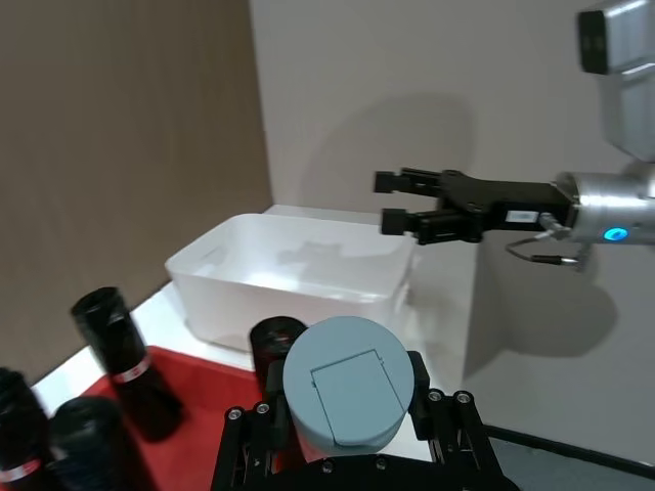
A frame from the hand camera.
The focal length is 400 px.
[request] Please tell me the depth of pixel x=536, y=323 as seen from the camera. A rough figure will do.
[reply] 96 cm
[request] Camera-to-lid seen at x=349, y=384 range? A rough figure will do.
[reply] 15 cm
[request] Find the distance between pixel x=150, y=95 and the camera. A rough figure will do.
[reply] 62 cm
